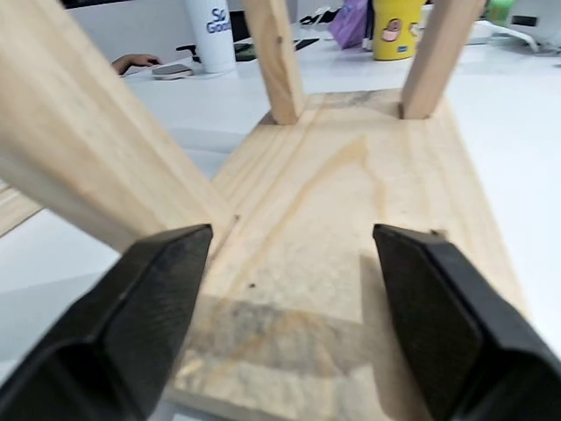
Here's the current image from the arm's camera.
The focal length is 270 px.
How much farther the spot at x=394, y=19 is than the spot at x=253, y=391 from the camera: 344 millimetres.
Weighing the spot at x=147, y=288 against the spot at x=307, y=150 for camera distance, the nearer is the spot at x=147, y=288.
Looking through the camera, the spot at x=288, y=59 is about 193 millimetres away.
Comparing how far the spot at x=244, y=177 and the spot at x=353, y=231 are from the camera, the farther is the spot at x=244, y=177.
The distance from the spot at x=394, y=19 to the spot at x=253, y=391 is 537 millimetres.
